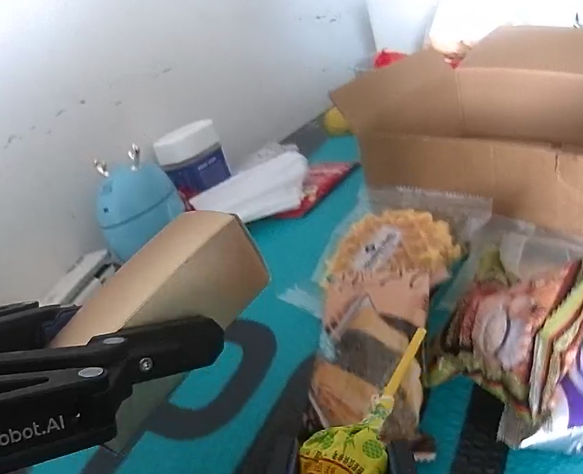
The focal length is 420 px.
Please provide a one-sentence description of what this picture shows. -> The picture shows black robotic gripper parts near a beige box, packaged snacks, an open cardboard box and various small items on a teal surface beside a pale wall.
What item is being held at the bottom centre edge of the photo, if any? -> A green and yellow wrapped item with a yellow stick.
Which is at less depth: the surface at [151, 279] or the surface at [134, 86]? -> the surface at [151, 279]
I need the actual distance from the surface at [38, 388] to the surface at [151, 279], not the on-screen one. -> ~2.8 inches
20 inches: is the cardboard box at pixel [531, 172] farther than that from the camera? -> no
What's the camera depth reading for the surface at [551, 28]? -> ~19.7 inches
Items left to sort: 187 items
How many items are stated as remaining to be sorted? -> There are 187 items left to sort.
